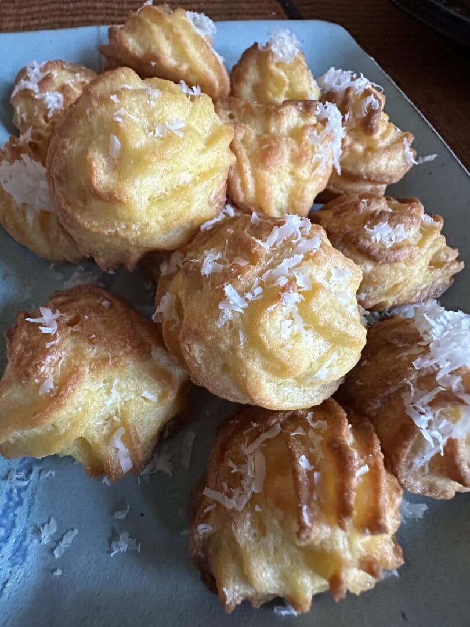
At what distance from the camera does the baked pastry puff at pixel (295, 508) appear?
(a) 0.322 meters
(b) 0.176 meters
b

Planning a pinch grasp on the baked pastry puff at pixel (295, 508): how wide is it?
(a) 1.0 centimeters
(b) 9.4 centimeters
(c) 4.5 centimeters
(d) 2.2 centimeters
c

